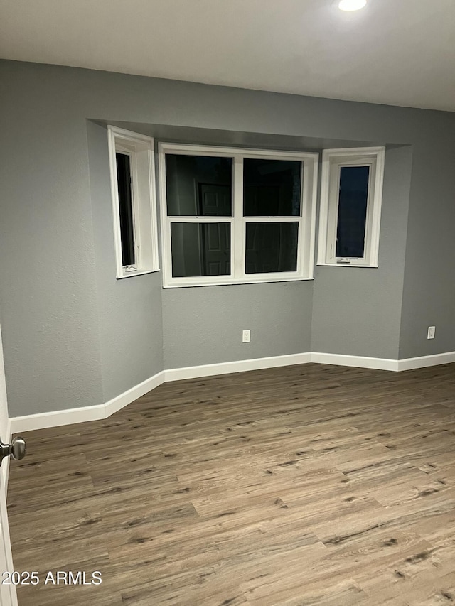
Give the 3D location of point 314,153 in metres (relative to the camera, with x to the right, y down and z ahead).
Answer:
(0.85, -1.46, 4.15)

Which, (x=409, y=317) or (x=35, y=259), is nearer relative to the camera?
(x=35, y=259)

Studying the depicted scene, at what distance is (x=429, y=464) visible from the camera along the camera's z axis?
2691mm

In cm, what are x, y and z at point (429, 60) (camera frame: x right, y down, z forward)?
(130, -156, 275)

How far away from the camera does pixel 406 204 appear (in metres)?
3.99

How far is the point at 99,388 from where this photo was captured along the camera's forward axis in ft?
10.7

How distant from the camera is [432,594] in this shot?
1.74 m

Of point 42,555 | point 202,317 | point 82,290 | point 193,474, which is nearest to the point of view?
point 42,555

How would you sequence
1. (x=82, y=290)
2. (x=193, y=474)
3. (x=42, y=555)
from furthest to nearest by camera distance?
(x=82, y=290) → (x=193, y=474) → (x=42, y=555)

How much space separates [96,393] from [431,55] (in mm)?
3251

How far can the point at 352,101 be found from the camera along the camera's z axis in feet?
12.0

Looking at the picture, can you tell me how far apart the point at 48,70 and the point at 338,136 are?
230cm

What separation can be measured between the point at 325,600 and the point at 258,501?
665 millimetres

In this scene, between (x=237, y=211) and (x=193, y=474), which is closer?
(x=193, y=474)

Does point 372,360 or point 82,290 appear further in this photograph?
point 372,360

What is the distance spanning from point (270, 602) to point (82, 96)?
3053 mm

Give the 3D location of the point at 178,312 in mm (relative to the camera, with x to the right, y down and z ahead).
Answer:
(-460, 93, 3977)

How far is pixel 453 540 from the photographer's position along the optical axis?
2039 millimetres

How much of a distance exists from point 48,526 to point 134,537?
0.45 meters

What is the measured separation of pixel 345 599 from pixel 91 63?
3228mm

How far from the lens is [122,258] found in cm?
359

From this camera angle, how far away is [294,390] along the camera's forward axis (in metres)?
3.86

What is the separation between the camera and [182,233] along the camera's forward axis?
3.96m
